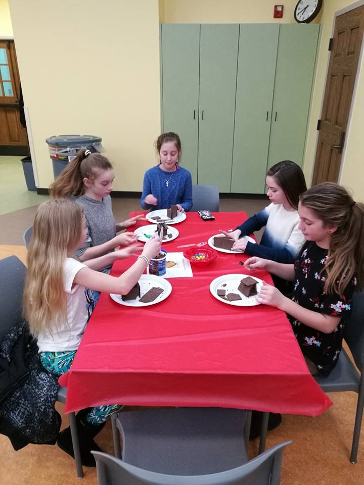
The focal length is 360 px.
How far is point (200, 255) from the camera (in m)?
1.78
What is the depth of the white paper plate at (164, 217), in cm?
235.1
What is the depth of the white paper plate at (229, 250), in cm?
193.2
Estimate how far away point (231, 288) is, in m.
1.53
